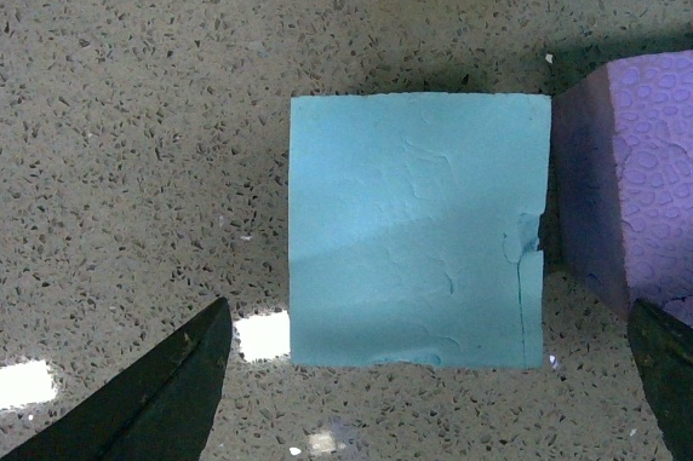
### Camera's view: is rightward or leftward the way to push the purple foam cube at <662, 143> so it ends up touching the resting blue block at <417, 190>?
leftward

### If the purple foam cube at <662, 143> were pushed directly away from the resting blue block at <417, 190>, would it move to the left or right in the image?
right

